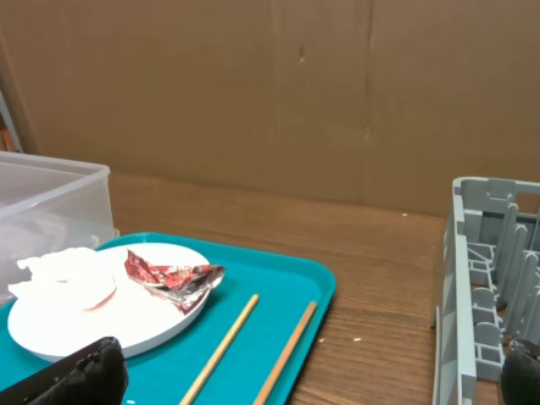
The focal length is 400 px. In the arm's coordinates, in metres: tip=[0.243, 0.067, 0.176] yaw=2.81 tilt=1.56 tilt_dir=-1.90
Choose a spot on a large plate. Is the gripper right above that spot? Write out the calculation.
Large plate: pixel (138, 318)
Going straight down, the gripper lands: below the image
Error right in the image ≈ -0.167 m
Error up in the image ≈ 0.228 m
Image right, in the arm's axes = (cos(yaw), sin(yaw)) = (cos(2.81), sin(2.81)) = (-0.946, 0.326)
Image up, in the arm's axes = (-sin(yaw), cos(yaw)) = (-0.326, -0.946)
Move = error right × image right + error up × image up = -0.167 × (-0.946, 0.326) + 0.228 × (-0.326, -0.946) = (0.084, -0.270) m
Goal = tip + move = (0.243, 0.067) + (0.084, -0.270) = (0.327, -0.203) m
Length of the move = √(0.084² + (-0.270)²) = 0.283 m
Lined up (within 0.02 m)? 0.283 ≥ 0.02, so no
